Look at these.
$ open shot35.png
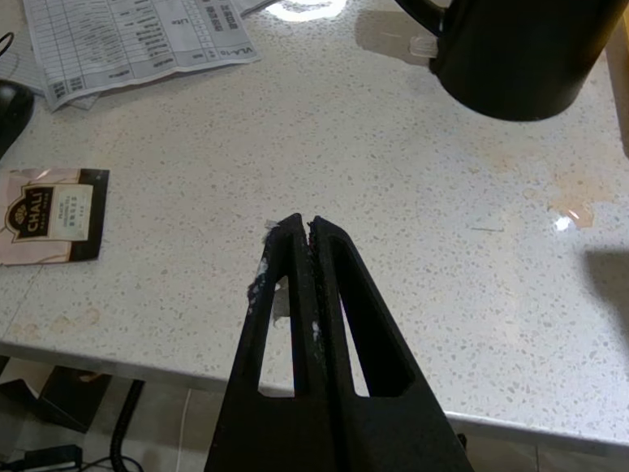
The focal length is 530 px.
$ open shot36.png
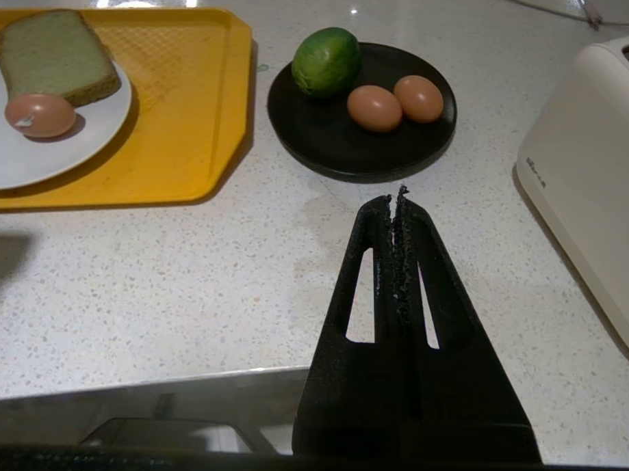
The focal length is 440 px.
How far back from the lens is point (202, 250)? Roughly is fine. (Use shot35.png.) 0.39 m from the camera.
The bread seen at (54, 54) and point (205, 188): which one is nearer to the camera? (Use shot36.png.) Going with point (205, 188).
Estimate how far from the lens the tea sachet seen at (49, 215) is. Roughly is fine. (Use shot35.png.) I'd estimate 0.39 m.
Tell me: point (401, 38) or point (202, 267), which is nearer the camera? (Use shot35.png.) That's point (202, 267).
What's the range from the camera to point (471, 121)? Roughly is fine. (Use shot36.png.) About 0.48 m from the camera.
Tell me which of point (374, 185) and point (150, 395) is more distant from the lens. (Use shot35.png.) Point (150, 395) lies farther out.
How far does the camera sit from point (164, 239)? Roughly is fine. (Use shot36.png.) Close to 0.41 m.
